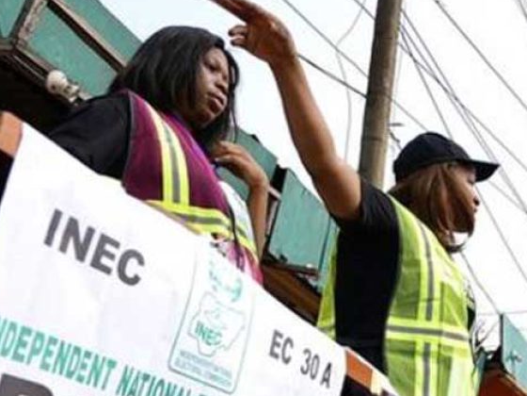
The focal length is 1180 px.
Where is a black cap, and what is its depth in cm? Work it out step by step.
Position in the image: (437, 155)
Edge pixels: (397, 156), (498, 165)
Size in pixels = sqrt((498 - 397)^2 + (165 - 156)^2) = 101 px
True size: about 26.9 cm
Depth = focal length * true size / size in pixels = 1180 * 26.9 / 101 = 314.3 cm
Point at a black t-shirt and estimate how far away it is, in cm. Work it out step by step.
Position in the image: (366, 275)
Edge pixels: (360, 354), (373, 187)
Size in pixels = sqrt((373 - 360)^2 + (354 - 187)^2) = 168 px
True size: about 38.7 cm
Depth = focal length * true size / size in pixels = 1180 * 38.7 / 168 = 271.8 cm
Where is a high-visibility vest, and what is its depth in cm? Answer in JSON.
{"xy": [428, 343], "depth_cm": 271.2}
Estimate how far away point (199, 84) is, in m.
2.368
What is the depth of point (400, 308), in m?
2.710
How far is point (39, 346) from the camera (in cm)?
151.0
